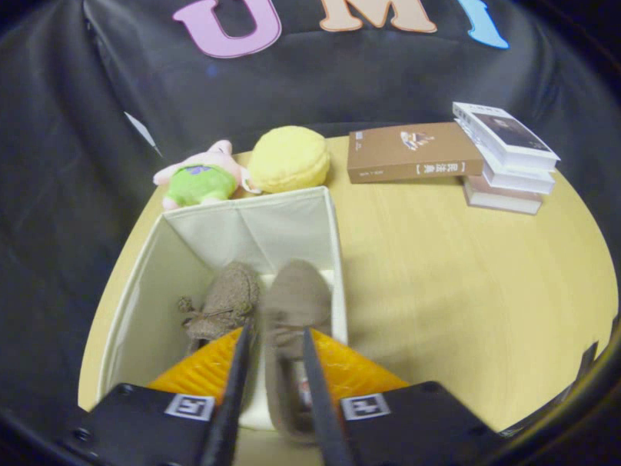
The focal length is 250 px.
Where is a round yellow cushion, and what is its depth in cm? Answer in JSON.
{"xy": [290, 154], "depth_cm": 42.5}
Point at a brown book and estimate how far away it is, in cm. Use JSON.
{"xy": [423, 151], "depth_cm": 40.9}
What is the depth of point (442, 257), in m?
0.333
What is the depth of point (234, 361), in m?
0.099
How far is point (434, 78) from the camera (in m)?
0.503
